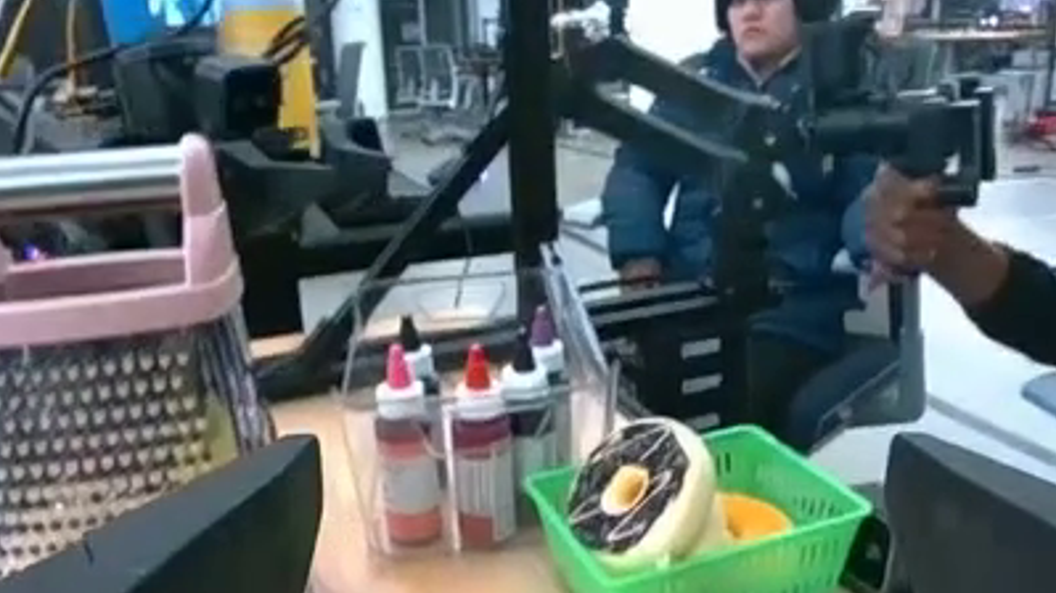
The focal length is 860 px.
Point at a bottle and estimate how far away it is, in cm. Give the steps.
Pixel: (483, 464)
Opposite edges: (471, 348), (488, 546)
Size in the image = √((488 - 471)² + (546 - 348)²) = 199 px
Physical size ≈ 12.0 cm
Distance = focal length · physical size / size in the image = 860 · 12.0 / 199 = 51.9 cm
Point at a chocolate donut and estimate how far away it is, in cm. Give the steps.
Pixel: (641, 501)
Opposite edges: (567, 520), (713, 471)
Size in the image = √((713 - 567)² + (520 - 471)²) = 154 px
Physical size ≈ 7.9 cm
Distance = focal length · physical size / size in the image = 860 · 7.9 / 154 = 44.1 cm
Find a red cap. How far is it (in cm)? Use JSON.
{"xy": [477, 377], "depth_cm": 49.5}
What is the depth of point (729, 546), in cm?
41.0
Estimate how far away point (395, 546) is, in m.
0.513
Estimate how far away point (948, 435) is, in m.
2.374
